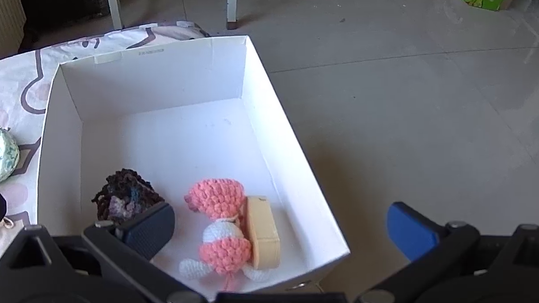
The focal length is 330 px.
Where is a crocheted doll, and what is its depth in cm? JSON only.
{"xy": [224, 229], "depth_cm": 32.6}
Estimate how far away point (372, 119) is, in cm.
75.3
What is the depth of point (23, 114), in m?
0.43
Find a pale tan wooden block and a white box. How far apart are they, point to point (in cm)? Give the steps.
Pale tan wooden block: pixel (262, 233), depth ≈ 32.4 cm
White box: pixel (294, 145), depth ≈ 32.5 cm
Gap in the image plane ≈ 9.7 cm
Depth gap = 32.5 - 32.4 = 0.1 cm
Distance = sqrt(gap in the image plane^2 + depth gap^2) = sqrt(9.7^2 + 0.1^2) = 9.7 cm
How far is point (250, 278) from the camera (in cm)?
32.7
